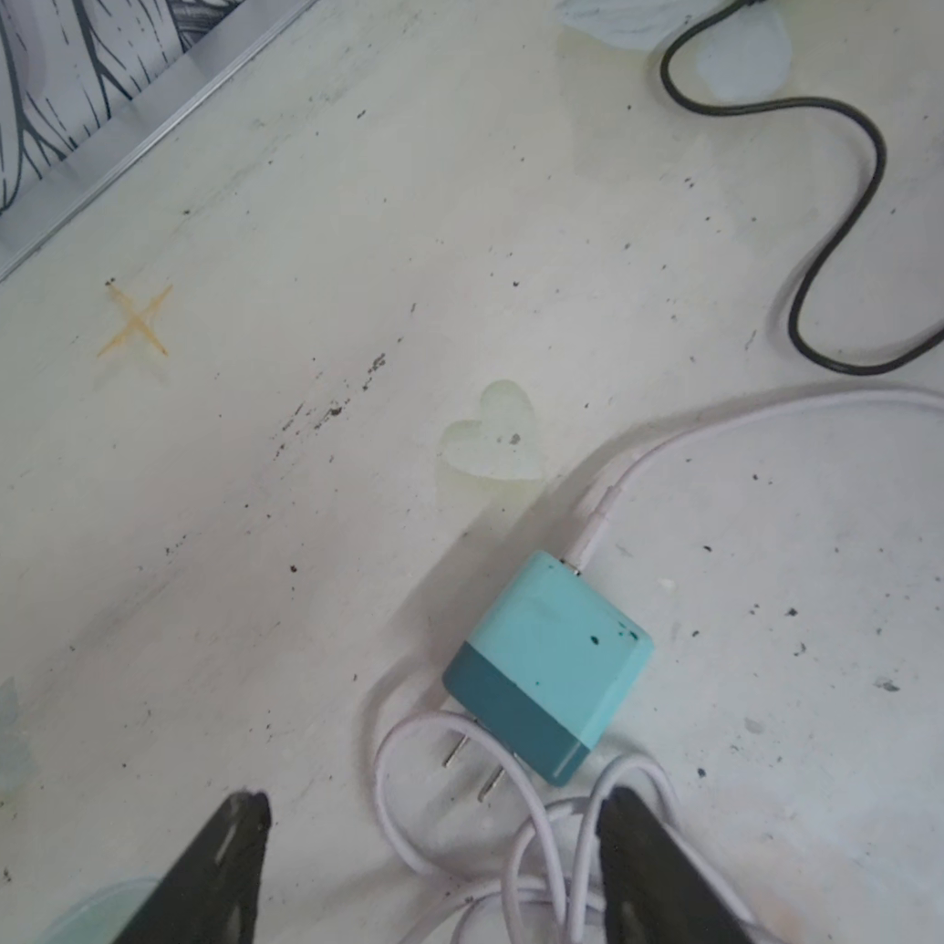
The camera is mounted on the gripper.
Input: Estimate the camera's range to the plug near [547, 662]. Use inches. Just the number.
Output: 6.4
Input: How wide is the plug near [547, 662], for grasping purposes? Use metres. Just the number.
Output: 0.040
